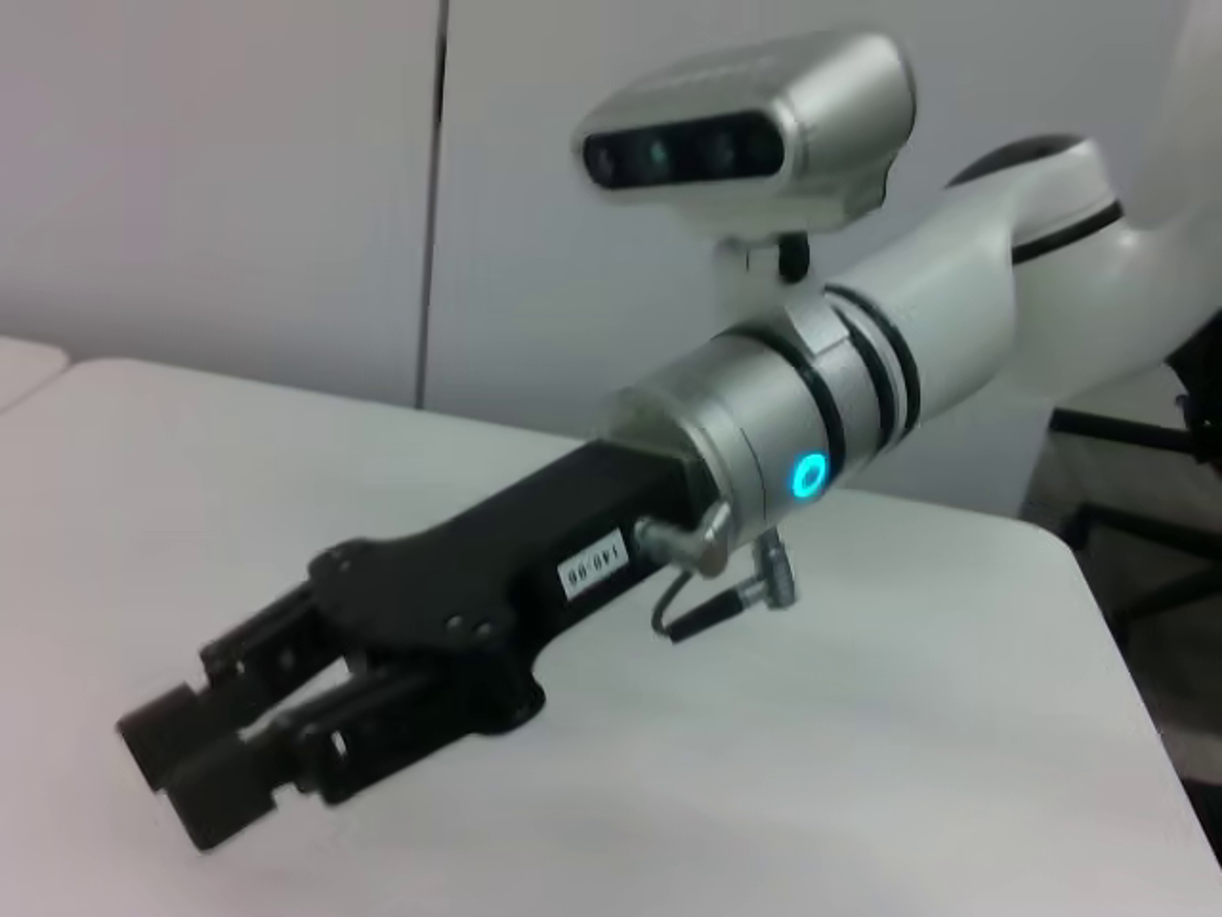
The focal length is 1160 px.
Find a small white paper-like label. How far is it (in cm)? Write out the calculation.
Position in the image: (587, 568)
Opposite edges: (562, 583), (624, 546)
Apparent size = sqrt((624 - 562)^2 + (583 - 546)^2) = 72 px
Actual size: about 1.9 cm
Depth = focal length * actual size / apparent size = 1160 * 1.9 / 72 = 30.6 cm
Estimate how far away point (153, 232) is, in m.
0.707
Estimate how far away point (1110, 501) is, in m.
2.542
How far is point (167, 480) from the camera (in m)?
0.589
